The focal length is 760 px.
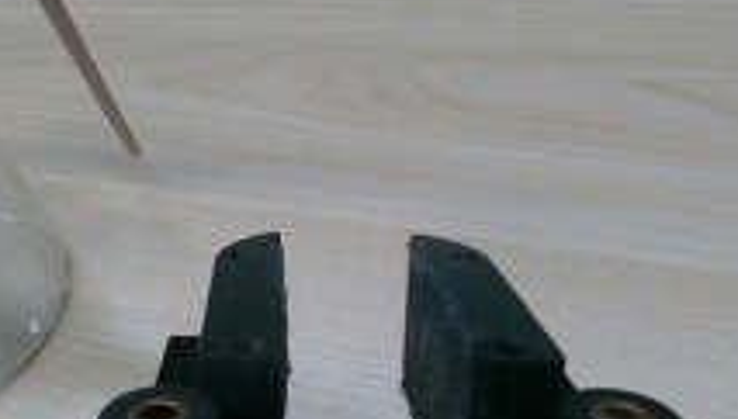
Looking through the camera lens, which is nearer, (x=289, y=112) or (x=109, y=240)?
(x=109, y=240)

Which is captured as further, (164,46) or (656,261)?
(164,46)

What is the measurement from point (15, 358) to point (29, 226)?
34 mm

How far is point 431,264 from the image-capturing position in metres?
0.10

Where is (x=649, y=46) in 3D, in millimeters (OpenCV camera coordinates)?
(88, -51, 254)

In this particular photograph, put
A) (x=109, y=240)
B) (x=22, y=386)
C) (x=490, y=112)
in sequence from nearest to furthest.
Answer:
1. (x=22, y=386)
2. (x=109, y=240)
3. (x=490, y=112)

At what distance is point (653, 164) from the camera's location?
0.22 metres

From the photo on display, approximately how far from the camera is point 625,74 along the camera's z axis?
0.24 meters

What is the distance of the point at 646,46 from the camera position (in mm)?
254

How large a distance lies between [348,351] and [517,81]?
0.11m

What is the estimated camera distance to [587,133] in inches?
8.99

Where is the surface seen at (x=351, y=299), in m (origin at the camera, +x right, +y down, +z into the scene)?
(-0.005, 0.023, 0.194)

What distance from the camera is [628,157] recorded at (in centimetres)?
22.0

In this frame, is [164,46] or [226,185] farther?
[164,46]

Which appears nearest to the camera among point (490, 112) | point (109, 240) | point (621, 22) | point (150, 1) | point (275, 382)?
point (275, 382)

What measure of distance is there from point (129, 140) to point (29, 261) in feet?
0.15

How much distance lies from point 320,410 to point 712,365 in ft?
0.29

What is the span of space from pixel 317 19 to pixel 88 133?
9.5 centimetres

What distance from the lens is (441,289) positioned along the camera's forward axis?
3.55 inches

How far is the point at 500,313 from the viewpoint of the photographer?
84 mm

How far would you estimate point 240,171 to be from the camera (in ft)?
0.76

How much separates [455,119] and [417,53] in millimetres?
37

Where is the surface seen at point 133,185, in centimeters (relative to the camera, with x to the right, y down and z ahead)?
(-7.5, -0.8, 23.2)
